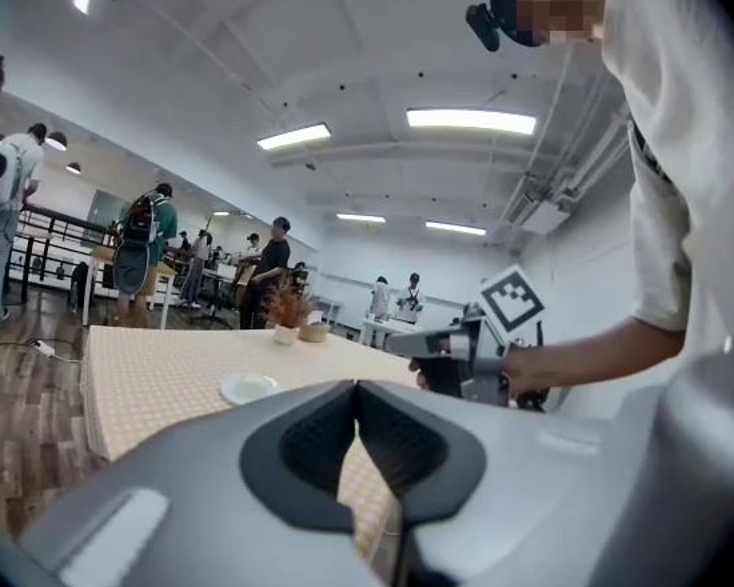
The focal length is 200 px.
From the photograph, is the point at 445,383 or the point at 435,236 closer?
the point at 445,383

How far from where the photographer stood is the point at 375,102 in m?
2.11

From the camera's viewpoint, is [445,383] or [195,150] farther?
[195,150]

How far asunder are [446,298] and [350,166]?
388.0 centimetres

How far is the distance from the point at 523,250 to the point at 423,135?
3896 millimetres

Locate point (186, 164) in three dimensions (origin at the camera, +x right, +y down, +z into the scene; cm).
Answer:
(-284.3, -202.3, 210.3)

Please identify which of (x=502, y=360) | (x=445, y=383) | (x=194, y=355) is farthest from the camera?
(x=194, y=355)

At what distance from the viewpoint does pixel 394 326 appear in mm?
2848

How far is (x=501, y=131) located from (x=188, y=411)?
3.67 meters

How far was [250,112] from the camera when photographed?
232.9 cm

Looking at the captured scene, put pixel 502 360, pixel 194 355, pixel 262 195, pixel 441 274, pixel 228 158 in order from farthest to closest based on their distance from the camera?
pixel 441 274 > pixel 262 195 > pixel 228 158 > pixel 194 355 > pixel 502 360

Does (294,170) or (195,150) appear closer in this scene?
(195,150)

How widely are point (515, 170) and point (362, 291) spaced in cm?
442.6

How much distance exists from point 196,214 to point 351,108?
15.686ft

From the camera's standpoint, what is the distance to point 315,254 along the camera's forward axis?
606.7 cm

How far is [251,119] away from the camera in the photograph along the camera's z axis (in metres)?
2.48

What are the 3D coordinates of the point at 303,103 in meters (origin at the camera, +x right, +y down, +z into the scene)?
(-0.916, -2.899, 2.231)

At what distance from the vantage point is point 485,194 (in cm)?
334.4

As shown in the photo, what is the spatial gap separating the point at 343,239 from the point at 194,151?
4.32 meters

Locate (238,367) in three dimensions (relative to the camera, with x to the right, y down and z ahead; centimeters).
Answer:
(-37.5, 22.6, 51.3)

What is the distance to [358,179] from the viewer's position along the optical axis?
12.812 feet

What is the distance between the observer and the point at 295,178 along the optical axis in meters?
4.21

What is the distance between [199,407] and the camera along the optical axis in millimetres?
293
